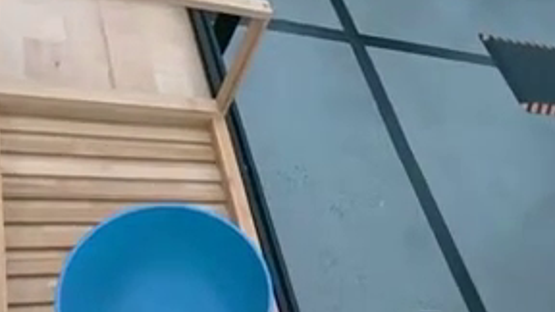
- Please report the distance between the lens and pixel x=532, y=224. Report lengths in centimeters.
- 228.8 centimeters.
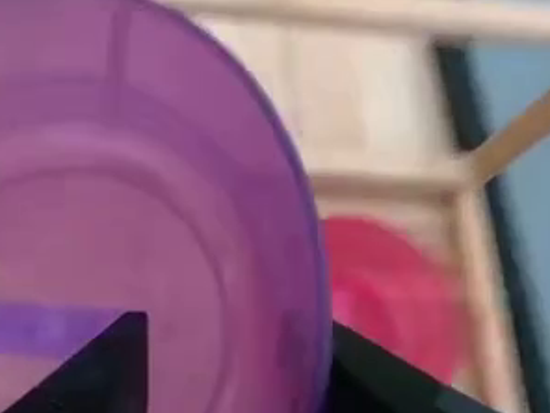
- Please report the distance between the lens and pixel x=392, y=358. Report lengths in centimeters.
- 8.6 centimeters.
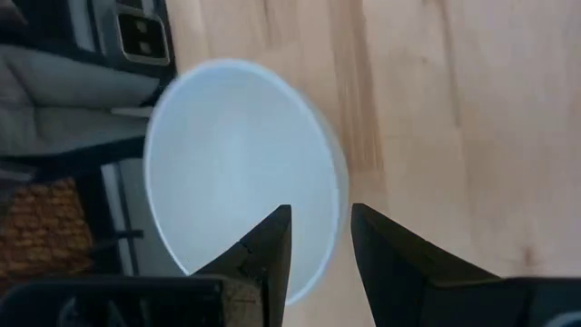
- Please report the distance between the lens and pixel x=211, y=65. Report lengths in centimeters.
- 17.1 centimeters.
